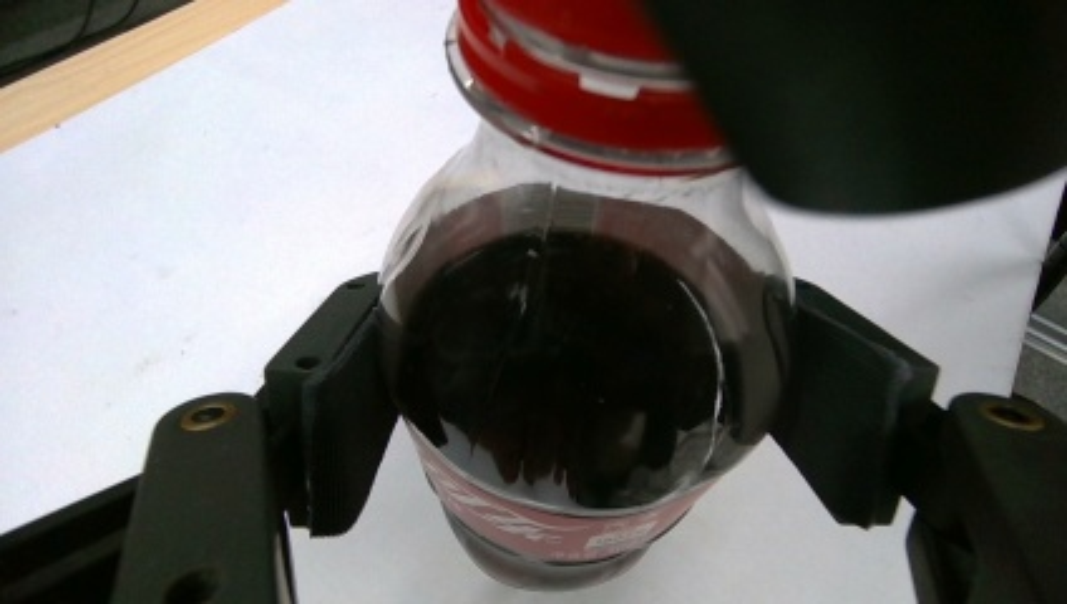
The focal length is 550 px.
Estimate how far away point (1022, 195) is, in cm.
31.9
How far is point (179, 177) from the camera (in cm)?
29.9
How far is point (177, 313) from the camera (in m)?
0.25
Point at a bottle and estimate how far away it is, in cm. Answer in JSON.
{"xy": [587, 283], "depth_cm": 7.0}
